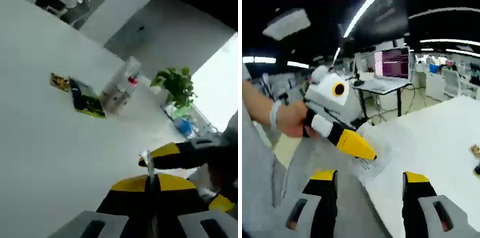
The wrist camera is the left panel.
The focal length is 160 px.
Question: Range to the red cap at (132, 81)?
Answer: 51.4 centimetres

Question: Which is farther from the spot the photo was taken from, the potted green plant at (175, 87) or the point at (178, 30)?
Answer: The point at (178, 30)

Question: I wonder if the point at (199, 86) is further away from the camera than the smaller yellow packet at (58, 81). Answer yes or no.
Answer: Yes

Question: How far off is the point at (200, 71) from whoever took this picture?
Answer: 233.8 centimetres

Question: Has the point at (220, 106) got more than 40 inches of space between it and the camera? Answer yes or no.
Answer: Yes

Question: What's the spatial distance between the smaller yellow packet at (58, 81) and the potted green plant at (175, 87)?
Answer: 96.6 centimetres

